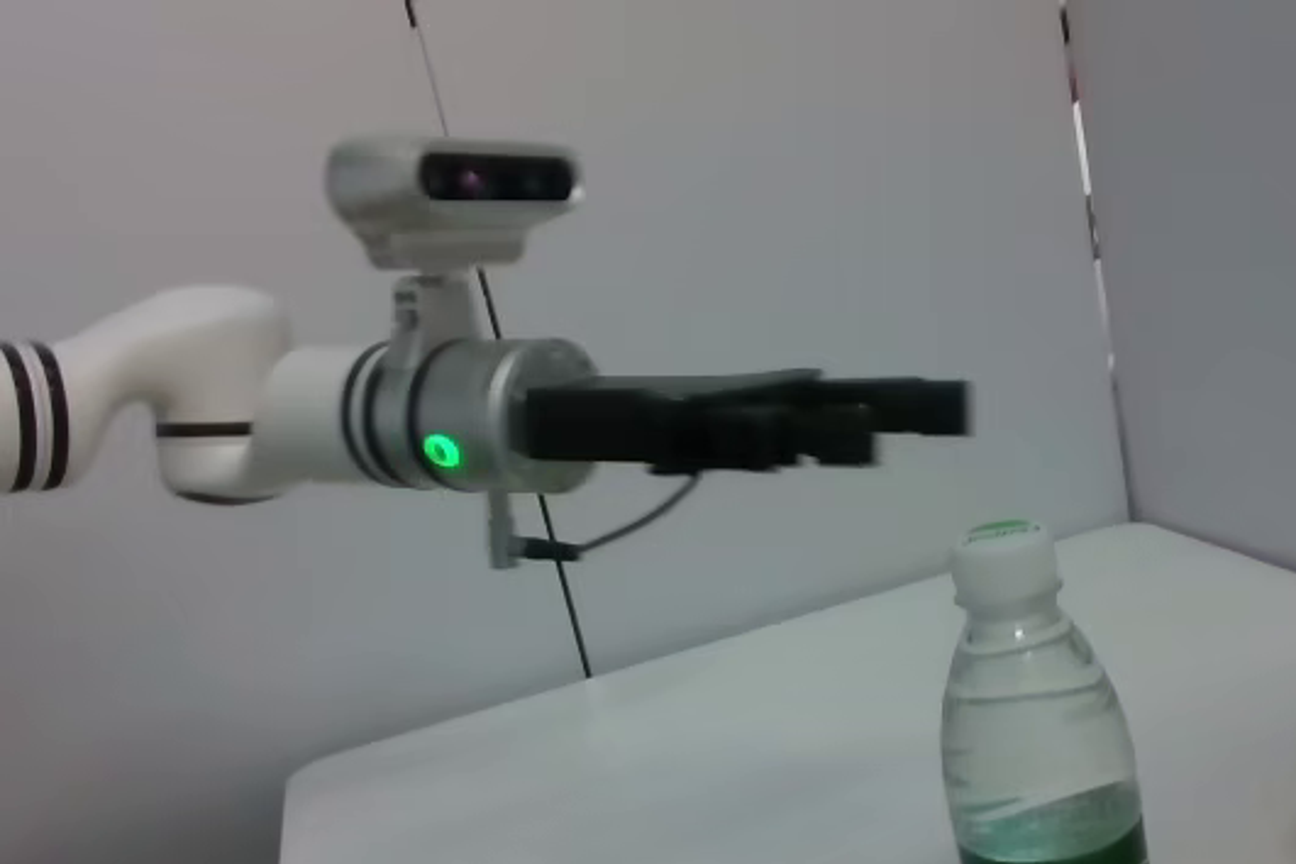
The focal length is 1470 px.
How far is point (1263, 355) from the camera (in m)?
0.861
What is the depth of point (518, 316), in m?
0.899
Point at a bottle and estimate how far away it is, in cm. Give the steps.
Position in the image: (1058, 843)
Endpoints: (950, 816), (1138, 787)
Span in the image = sqrt((1138 - 950)**2 + (816 - 787)**2) = 190 px
Physical span ~ 5.8 cm
Distance from the camera = focal length * physical span / span in the image = 1470 * 5.8 / 190 = 44.9 cm
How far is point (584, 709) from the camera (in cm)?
90.6
